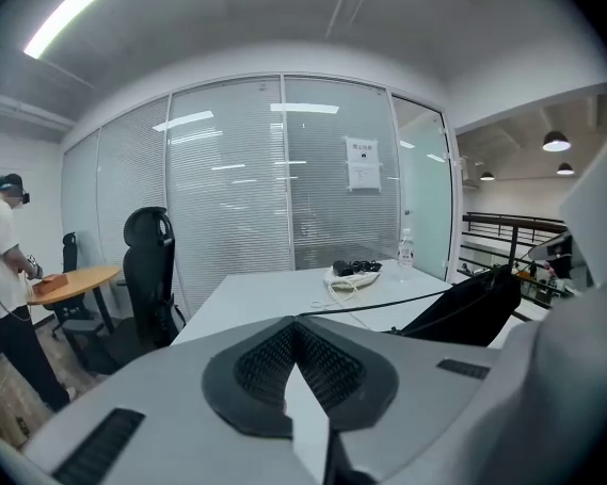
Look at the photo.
(1) Estimate depth: the surface at (399,295).
Solution: 0.534 m
(2) Depth ordering question: the surface at (200,146) in front of the surface at (399,124) relative to the camera?
Solution: yes
(3) Tell me how far into the scene the surface at (283,146) sits, measured from the camera.
Solution: 1.205 m
(4) Quick one: depth of the surface at (333,207)?
Solution: 1.359 m
(5) Under 2 m from the camera, the surface at (178,143)?
Solution: yes
(6) If I'm looking through this camera, how far away is the surface at (392,326)?
Solution: 0.385 m
(7) Compute the norm of the vector from the surface at (392,326) to the surface at (399,295).
Solution: 0.188 m
(8) How far from the surface at (200,146) is the surface at (283,146)?
Solution: 0.721 m
